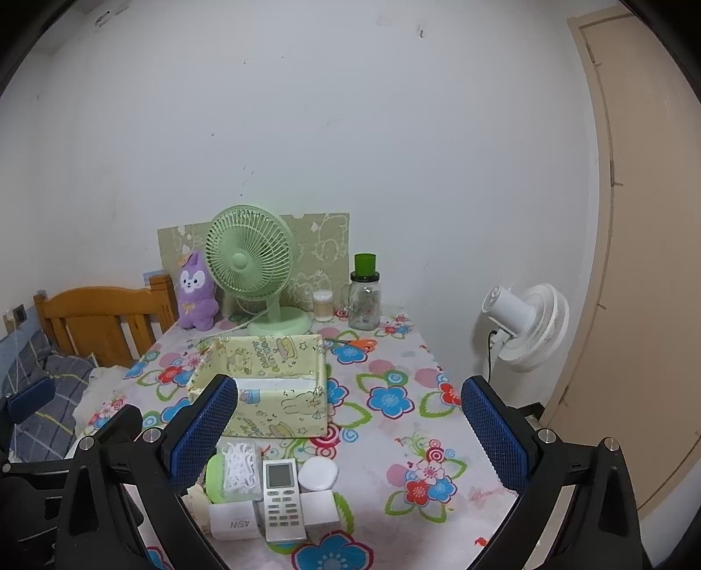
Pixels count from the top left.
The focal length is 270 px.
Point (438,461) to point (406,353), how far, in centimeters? 28.6 cm
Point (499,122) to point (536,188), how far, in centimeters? 26.9 cm
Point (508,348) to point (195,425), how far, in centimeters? 84.4 cm
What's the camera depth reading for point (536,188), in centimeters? 72.4 cm
